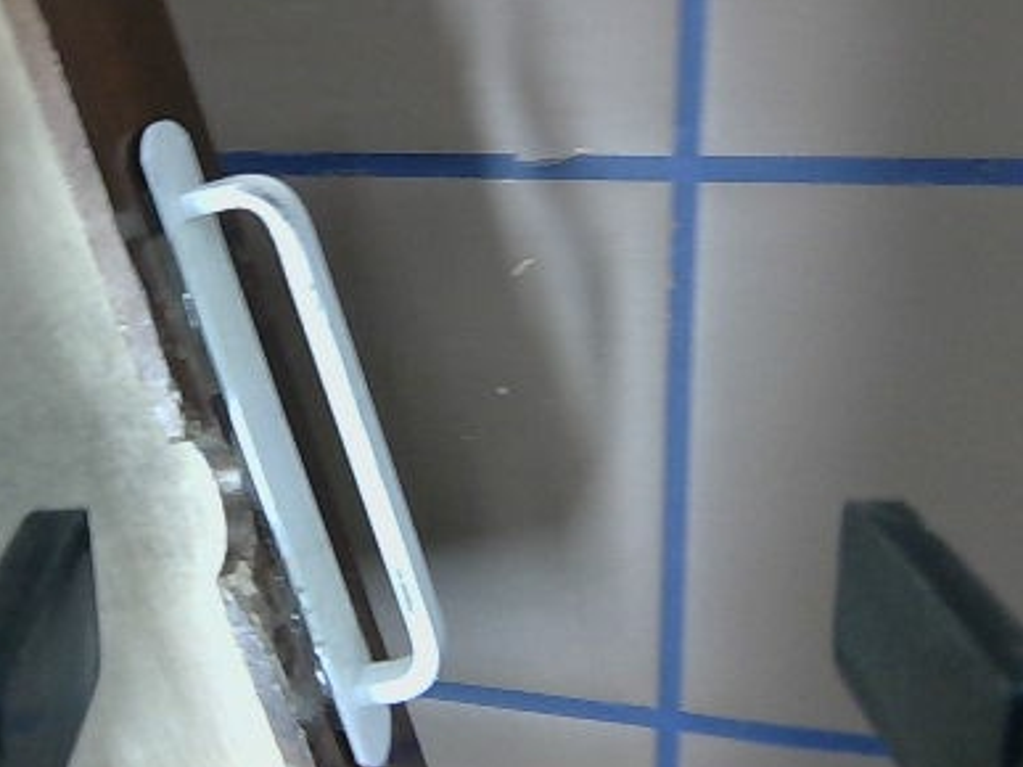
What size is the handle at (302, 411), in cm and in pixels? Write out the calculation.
Physical size ≈ 16.3 cm
Edges: (222, 181), (402, 698)
Size in pixels = √((402 - 222)² + (698 - 181)²) = 547 px
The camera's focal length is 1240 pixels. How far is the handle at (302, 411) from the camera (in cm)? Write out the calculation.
Distance from the camera = focal length · physical size / size in pixels = 1240 · 16.3 / 547 = 37.0 cm
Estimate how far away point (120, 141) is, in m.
0.328
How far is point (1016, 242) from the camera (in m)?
0.428
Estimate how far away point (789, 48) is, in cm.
43.3
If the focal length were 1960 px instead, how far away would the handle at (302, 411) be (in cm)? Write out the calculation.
Distance from the camera = focal length · physical size / size in pixels = 1960 · 16.3 / 547 = 58.4 cm
